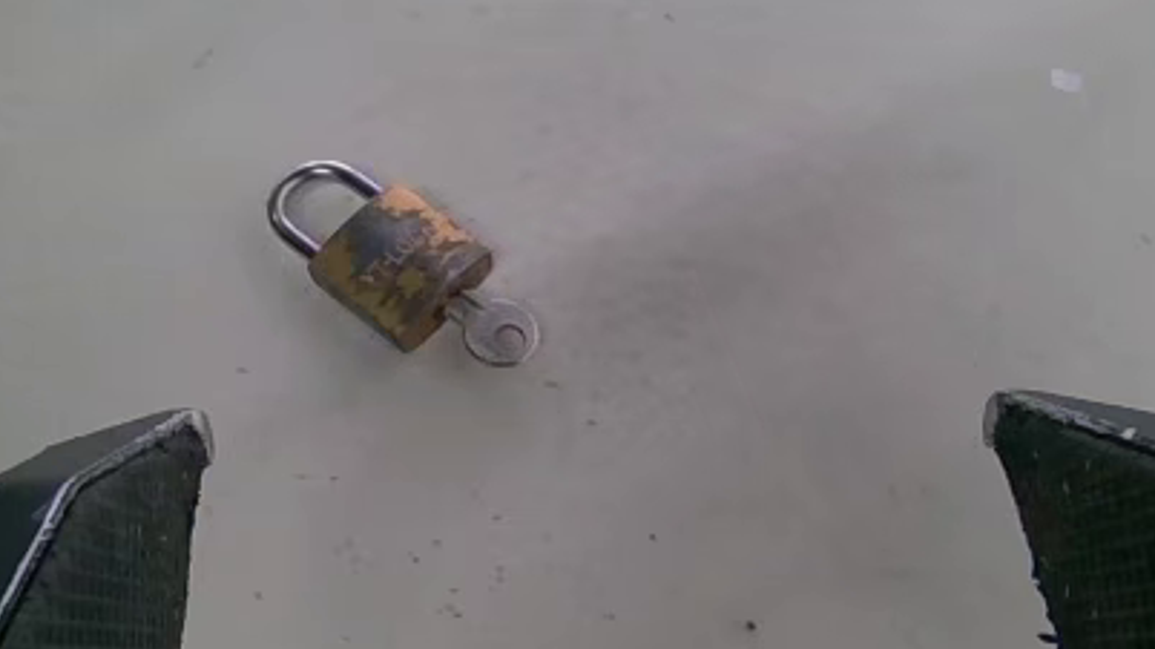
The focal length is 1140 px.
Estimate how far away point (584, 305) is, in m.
0.203
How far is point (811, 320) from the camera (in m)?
0.197
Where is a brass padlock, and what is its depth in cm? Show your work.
Pixel: (400, 262)
Endpoints: (364, 321), (446, 214)
Span in pixels = sqrt((446 - 364)^2 + (321 - 214)^2) = 135 px
Real span ≈ 2.4 cm
Depth = focal length * real span / span in pixels = 1140 * 2.4 / 135 = 20.3 cm
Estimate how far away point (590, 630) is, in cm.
17.3
